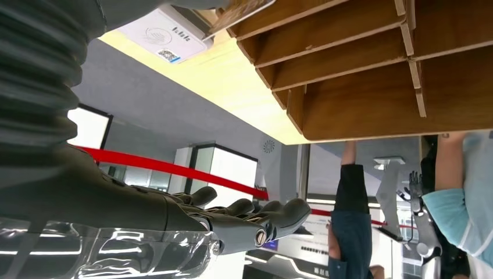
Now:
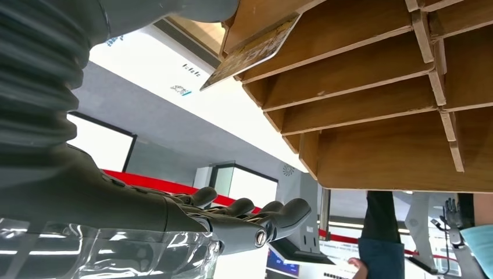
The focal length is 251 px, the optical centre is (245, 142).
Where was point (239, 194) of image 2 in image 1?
[220, 174]
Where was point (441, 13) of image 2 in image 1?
out of view
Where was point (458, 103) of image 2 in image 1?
[423, 53]
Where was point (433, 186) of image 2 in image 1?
[401, 131]
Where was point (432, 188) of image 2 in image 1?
[400, 132]
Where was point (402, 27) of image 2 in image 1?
out of view
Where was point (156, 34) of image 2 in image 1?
out of view
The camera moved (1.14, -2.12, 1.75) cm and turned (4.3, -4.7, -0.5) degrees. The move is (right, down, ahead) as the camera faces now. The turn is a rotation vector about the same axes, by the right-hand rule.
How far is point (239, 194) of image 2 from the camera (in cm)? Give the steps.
In image 1: (220, 174)
Lens distortion: small
With the camera's turn undone = (220, 174) rotated by (-4.3, 4.7, 0.5) degrees = (240, 193)
Parallax in x = 240 − 239 = 1 px, too small to triangulate
Estimated depth ≈ 376.1 cm
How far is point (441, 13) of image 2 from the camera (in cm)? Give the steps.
In image 1: out of view, so can't triangulate
Estimated depth ≈ 10.8 cm
